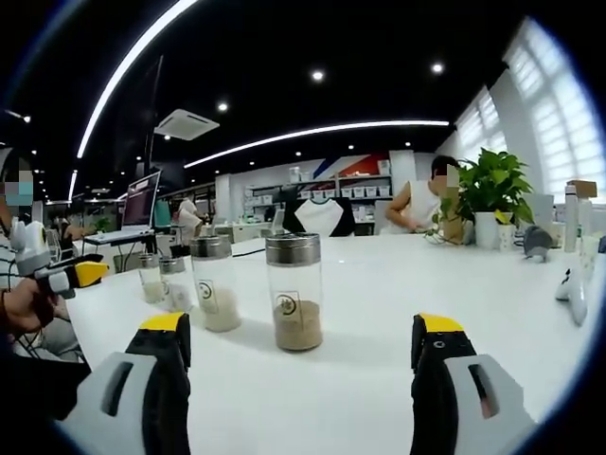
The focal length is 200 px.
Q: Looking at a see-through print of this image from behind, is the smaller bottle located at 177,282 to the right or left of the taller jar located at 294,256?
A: Right
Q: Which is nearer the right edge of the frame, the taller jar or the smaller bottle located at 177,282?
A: The taller jar
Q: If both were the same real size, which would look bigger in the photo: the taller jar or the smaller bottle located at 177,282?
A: The taller jar
